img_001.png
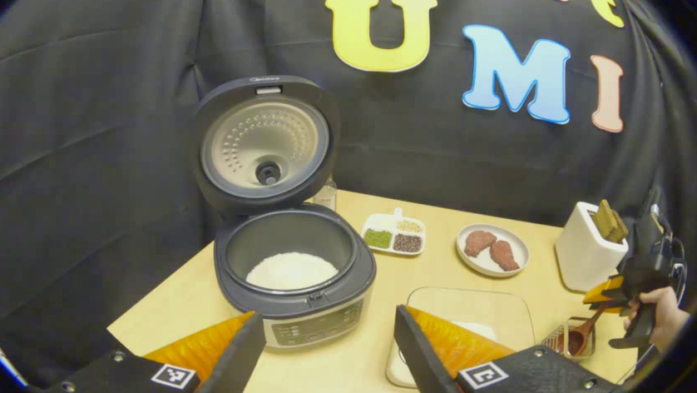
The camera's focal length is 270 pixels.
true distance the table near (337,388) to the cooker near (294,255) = 312 mm.
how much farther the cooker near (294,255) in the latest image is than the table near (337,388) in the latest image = 207 mm.
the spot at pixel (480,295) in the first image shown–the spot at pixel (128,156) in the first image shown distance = 1146 mm.
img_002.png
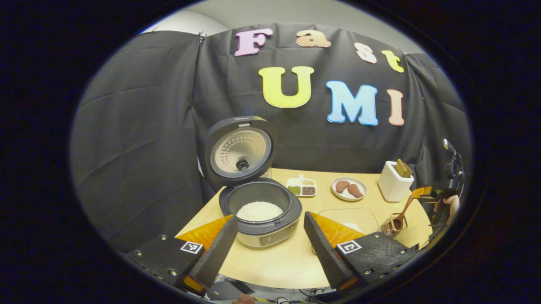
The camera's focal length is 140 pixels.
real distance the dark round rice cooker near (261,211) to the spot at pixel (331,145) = 677 mm.
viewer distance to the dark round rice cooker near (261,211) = 481 mm.
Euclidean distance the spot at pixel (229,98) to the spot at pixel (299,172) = 776 mm.
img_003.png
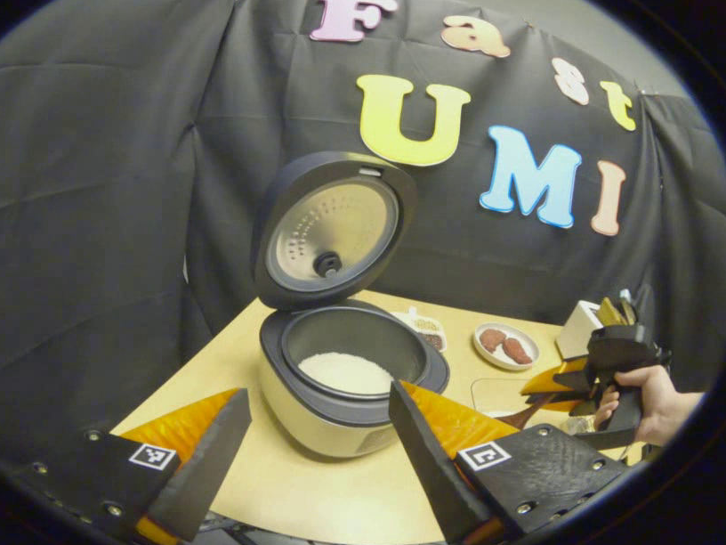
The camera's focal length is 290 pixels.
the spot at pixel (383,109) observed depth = 754 mm.
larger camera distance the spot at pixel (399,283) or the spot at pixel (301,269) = The spot at pixel (399,283).
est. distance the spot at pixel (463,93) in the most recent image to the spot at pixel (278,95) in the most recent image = 614 mm.
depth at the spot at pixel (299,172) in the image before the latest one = 932 mm.
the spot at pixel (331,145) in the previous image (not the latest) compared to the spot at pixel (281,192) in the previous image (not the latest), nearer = The spot at pixel (281,192) in the previous image (not the latest).
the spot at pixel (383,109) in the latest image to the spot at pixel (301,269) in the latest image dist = 680 mm.
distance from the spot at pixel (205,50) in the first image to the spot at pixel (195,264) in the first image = 912 mm.
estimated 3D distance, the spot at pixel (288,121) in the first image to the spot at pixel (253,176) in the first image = 129 mm.
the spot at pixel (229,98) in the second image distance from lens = 844 mm.
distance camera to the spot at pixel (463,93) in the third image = 712 mm.
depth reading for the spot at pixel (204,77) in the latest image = 667 mm.
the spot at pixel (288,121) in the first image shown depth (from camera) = 402 mm.
